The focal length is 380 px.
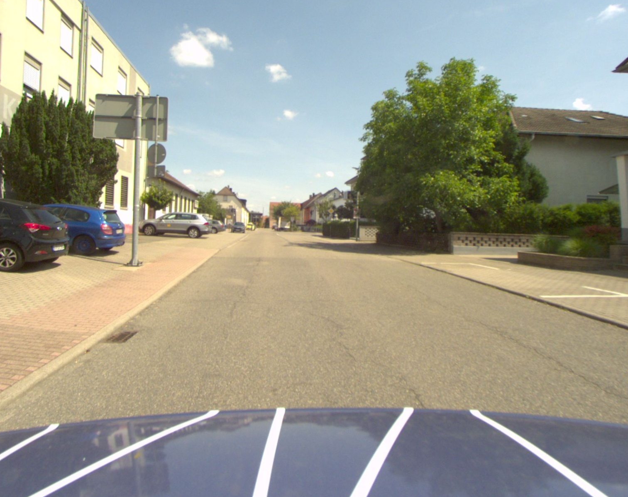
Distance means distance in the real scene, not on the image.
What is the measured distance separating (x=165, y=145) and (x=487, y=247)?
1457cm

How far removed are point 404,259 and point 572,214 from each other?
846cm

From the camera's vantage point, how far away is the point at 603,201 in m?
22.7

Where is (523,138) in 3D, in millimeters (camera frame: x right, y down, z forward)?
(11295, -6076, 21333)

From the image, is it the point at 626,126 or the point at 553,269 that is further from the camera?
the point at 626,126

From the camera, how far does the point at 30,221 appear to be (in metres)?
7.66

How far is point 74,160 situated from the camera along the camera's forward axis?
11830mm

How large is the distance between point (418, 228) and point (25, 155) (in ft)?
60.9

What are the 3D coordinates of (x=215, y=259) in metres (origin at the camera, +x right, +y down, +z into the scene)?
(-3.66, 0.37, 13.55)

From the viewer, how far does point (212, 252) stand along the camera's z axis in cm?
1561

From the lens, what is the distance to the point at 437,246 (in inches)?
761

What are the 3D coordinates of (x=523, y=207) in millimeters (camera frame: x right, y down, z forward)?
(9624, -1947, 18448)

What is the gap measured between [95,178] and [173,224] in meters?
10.6

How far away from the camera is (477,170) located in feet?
61.7

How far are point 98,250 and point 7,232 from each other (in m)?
3.34

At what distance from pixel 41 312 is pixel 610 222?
74.3ft

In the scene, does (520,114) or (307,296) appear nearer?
(307,296)

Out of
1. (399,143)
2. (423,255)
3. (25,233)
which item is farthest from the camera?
(399,143)

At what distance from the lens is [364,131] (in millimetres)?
22405

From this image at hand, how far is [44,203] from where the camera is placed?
38.4 feet

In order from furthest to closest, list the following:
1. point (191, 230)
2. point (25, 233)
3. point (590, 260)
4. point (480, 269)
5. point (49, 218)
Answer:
point (191, 230)
point (480, 269)
point (590, 260)
point (49, 218)
point (25, 233)

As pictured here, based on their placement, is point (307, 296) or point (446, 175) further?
point (446, 175)

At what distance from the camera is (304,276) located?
10.8 meters
